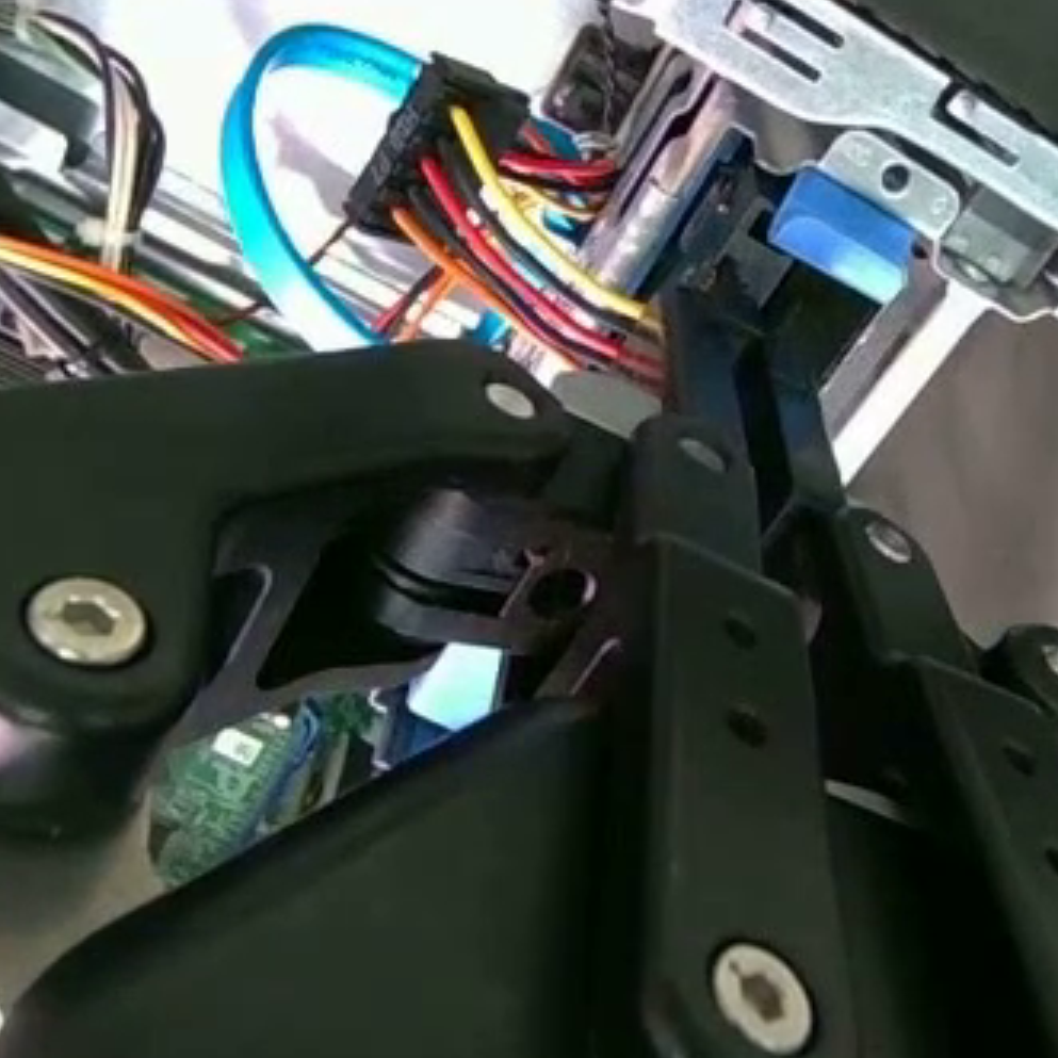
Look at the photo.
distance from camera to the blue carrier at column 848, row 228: 149 millimetres
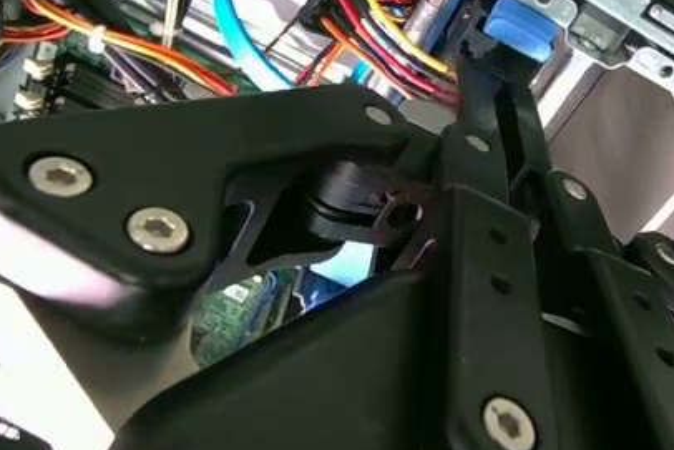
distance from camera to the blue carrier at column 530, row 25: 156 millimetres
